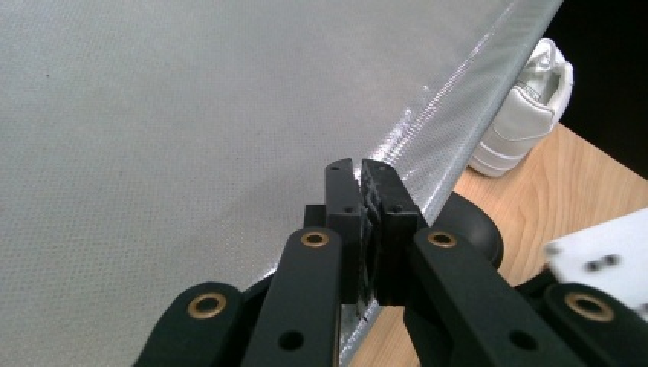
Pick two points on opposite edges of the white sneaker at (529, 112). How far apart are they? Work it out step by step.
Actual size ≈ 17.5 cm
Opposite edges: (492, 176), (563, 56)
Size in the image = sqrt((563 - 492)^2 + (176 - 56)^2) = 139 px
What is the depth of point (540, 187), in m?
0.414
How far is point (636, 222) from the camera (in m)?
0.143
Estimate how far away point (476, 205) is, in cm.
36.5
